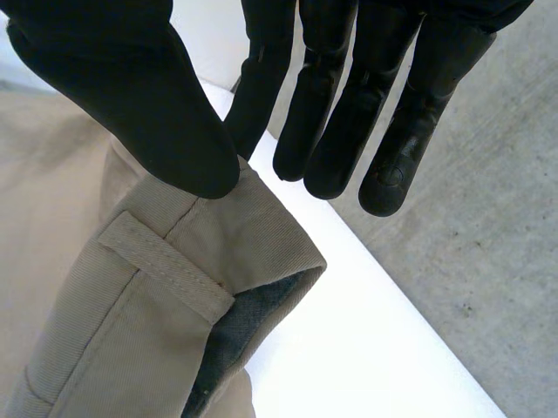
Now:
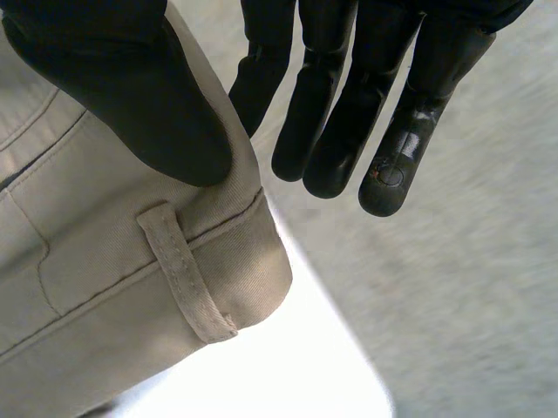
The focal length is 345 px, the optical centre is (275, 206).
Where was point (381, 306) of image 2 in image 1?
out of view
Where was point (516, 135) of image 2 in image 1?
out of view
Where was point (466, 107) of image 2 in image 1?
out of view
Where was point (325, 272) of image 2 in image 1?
[500, 387]
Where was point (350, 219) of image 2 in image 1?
[524, 317]
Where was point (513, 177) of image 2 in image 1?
out of view
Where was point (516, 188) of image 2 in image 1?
out of view
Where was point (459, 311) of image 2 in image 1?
out of view
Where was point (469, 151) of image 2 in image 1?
out of view
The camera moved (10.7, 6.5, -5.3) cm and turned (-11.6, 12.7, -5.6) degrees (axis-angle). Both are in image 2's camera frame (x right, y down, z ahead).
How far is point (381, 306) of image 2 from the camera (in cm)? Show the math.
In image 1: out of view, so can't triangulate
Depth: about 71.8 cm
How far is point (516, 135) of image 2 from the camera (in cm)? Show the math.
In image 1: out of view, so can't triangulate
Depth: about 58.3 cm
